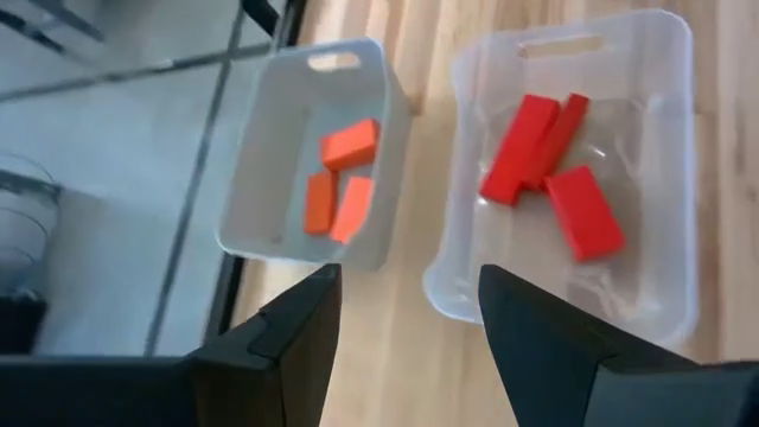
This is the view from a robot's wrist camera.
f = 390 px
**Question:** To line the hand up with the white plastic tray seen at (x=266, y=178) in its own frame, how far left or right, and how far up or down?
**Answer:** 12.7 cm left / 3.9 cm down

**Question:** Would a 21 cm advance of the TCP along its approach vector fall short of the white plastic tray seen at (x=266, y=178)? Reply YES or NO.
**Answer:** YES

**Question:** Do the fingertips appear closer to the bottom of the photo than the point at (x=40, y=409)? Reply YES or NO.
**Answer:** NO

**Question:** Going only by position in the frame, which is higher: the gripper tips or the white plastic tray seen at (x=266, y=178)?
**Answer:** the white plastic tray seen at (x=266, y=178)

